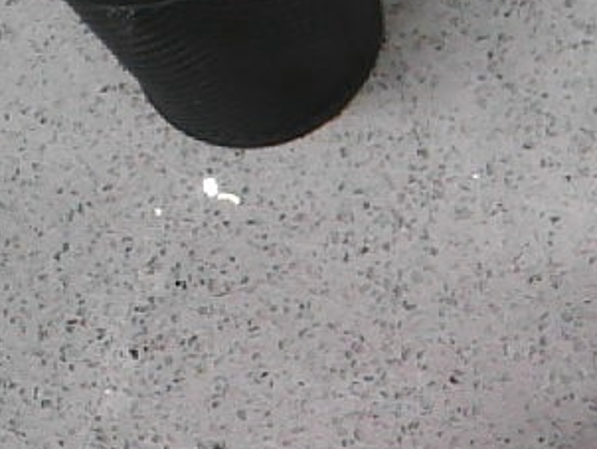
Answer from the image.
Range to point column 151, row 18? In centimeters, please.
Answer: 23.5
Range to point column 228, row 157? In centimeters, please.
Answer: 31.1
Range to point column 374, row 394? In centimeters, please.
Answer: 27.6
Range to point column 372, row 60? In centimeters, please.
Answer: 30.6
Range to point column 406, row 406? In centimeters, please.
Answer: 27.2
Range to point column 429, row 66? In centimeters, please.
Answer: 30.4
